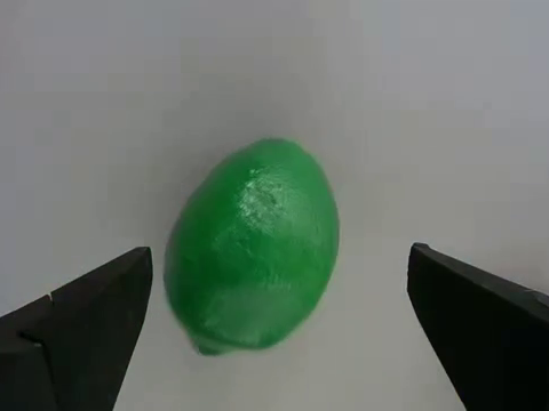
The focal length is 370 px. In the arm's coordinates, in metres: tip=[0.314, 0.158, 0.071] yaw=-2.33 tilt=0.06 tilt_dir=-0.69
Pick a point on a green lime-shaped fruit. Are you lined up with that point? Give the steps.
Green lime-shaped fruit: pixel (254, 242)
Where the gripper would land: (280, 230)
Gap right in the picture: about -0.009 m
Gap up in the picture: about -0.003 m
Picture right, in the arm's axes = (cos(yaw), sin(yaw)) = (cos(-2.33), sin(-2.33)) = (-0.688, -0.725)
Picture up, in the arm's axes = (-sin(yaw), cos(yaw)) = (0.725, -0.688)
Move = gap right * picture right + gap up * picture up = -0.009 * (-0.688, -0.725) + (-0.003) * (0.725, -0.688) = (0.004, 0.009) m
Goal = tip + move = (0.314, 0.158) + (0.004, 0.009) = (0.318, 0.167) m
Distance to move = sqrt(0.004^2 + 0.009^2) = 0.010 m
Lined up (within 0.02 m)? 0.010 < 0.02, so yes
